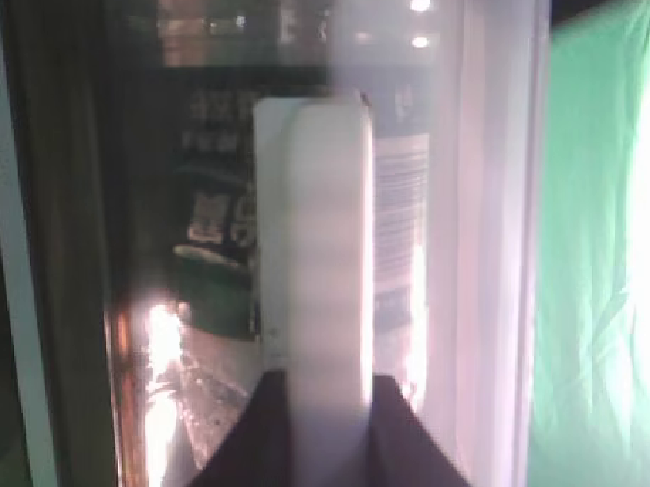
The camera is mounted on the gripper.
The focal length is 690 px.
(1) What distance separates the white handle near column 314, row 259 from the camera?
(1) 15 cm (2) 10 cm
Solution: (2)
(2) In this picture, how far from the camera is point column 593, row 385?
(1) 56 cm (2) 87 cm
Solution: (1)
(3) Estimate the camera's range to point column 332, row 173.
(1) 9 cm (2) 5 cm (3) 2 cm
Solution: (1)
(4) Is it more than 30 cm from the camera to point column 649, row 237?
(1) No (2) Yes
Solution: (2)
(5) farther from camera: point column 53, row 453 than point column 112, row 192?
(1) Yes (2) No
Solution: (1)
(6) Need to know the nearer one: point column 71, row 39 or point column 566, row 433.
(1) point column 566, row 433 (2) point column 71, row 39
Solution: (2)
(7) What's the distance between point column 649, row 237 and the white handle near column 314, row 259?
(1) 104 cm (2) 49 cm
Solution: (2)
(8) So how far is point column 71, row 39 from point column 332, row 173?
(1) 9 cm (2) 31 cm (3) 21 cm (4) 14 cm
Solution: (3)
